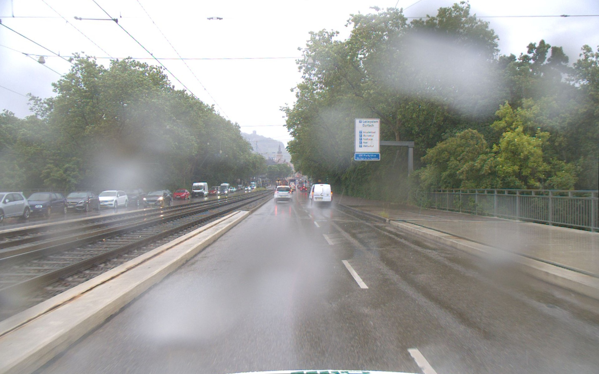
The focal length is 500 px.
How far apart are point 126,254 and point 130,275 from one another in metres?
3.28

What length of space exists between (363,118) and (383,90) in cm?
298

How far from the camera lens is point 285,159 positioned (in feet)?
127

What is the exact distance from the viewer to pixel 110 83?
181 feet

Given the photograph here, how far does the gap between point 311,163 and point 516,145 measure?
57.1ft

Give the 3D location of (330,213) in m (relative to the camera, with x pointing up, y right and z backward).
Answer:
(-2.15, 2.01, -39.33)

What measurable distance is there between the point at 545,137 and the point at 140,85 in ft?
152

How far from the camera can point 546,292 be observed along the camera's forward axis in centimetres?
745

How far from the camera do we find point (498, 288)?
7.80 metres

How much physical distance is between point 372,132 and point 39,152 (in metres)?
36.6

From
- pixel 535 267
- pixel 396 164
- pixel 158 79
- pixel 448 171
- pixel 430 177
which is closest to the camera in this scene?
pixel 535 267

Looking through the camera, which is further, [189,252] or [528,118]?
[528,118]

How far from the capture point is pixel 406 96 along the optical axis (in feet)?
123

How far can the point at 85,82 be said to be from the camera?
57.0 meters

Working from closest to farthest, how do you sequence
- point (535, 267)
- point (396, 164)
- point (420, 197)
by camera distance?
point (535, 267) → point (420, 197) → point (396, 164)

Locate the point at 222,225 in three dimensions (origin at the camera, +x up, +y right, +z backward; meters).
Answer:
(-1.39, -2.85, -17.47)

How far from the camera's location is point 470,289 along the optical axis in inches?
305

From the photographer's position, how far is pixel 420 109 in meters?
37.4

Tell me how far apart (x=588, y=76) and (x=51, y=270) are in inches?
1243

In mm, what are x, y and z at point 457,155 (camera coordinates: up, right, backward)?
(1565, 9031, -29646)

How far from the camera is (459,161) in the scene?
92.8 feet

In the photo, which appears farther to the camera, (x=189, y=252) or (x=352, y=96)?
(x=352, y=96)

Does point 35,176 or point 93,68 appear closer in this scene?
point 35,176
